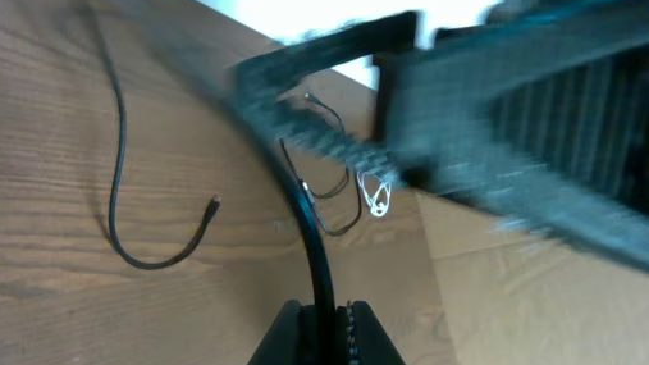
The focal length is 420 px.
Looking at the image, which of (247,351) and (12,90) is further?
(247,351)

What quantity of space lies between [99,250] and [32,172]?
82 millimetres

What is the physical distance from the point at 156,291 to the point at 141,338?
43 millimetres

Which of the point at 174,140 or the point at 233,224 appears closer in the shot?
the point at 174,140

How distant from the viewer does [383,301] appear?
2.453ft

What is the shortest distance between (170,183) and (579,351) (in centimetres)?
84.4

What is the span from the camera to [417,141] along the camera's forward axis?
2.43 inches

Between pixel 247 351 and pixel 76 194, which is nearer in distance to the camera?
pixel 76 194

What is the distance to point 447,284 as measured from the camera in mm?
973

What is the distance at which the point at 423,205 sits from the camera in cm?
101.8

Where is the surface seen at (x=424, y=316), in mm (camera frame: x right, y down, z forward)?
(208, 281, 868)

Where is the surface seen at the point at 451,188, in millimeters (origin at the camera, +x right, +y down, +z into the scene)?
(20, 1, 65)

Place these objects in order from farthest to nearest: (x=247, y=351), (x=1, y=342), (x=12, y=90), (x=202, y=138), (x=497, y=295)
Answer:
(x=497, y=295), (x=202, y=138), (x=247, y=351), (x=12, y=90), (x=1, y=342)

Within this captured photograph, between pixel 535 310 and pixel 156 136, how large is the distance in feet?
2.691

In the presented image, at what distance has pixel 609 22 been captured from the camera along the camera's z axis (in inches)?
2.61

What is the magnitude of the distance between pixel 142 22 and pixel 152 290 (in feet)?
0.967

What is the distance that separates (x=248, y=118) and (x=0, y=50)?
330 mm

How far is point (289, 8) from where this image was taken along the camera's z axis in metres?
0.614

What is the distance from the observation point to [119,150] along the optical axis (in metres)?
0.401

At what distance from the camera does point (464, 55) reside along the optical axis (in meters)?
0.061

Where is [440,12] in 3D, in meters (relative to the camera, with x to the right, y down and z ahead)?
(0.202, -0.295, 0.712)

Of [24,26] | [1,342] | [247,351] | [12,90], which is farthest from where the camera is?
[247,351]

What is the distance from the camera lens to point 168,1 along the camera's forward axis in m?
0.507
